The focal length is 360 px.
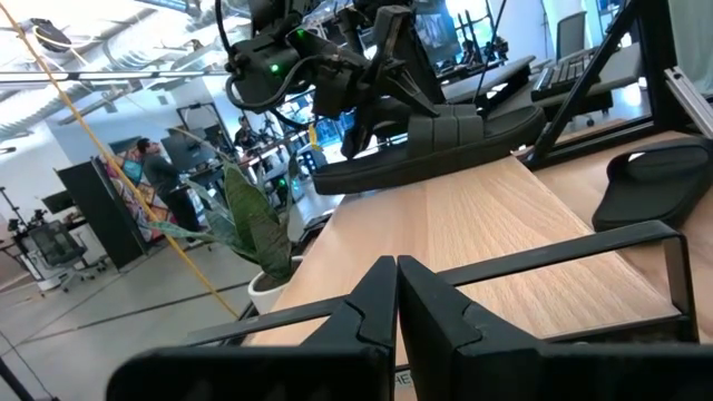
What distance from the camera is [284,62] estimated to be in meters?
0.394

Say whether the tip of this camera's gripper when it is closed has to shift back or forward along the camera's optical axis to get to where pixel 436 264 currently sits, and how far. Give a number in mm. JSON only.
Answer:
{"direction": "forward", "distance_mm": 109}

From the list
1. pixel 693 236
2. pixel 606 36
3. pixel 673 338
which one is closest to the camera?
pixel 673 338

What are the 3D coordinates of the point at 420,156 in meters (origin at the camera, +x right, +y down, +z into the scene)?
(0.068, -0.053, 0.402)

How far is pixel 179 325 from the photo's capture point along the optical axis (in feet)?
9.061

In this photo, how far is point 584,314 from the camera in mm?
141

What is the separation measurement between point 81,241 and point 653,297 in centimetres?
613.5

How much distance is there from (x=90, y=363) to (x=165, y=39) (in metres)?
3.647

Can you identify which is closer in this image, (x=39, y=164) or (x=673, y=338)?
(x=673, y=338)

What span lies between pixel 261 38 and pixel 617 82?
0.837 meters

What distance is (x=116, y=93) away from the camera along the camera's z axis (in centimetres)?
447.1

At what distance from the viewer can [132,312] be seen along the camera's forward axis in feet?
11.184

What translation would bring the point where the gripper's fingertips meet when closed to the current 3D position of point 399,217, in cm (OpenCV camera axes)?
(2.6, -0.7, 22.1)

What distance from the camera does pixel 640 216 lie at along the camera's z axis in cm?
38.6

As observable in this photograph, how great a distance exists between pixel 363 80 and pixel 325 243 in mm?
200

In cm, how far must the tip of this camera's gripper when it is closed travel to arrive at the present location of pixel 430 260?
12.4

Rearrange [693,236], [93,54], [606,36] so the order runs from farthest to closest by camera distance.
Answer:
[93,54], [606,36], [693,236]

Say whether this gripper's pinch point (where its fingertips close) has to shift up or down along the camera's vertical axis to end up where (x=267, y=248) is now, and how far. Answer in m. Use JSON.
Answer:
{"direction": "down", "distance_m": 0.038}

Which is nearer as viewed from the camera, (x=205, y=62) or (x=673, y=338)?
(x=673, y=338)

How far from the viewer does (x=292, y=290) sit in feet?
0.884

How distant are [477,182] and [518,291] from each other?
18.5cm

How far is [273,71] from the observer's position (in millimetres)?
383

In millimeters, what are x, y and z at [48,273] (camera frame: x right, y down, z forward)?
(-4180, 931, 4791)

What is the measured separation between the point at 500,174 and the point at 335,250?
0.544 feet

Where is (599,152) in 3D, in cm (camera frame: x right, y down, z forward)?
(45.2, -9.8, 67.1)

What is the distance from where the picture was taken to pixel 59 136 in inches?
186.13

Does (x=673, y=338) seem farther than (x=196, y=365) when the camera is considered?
Yes
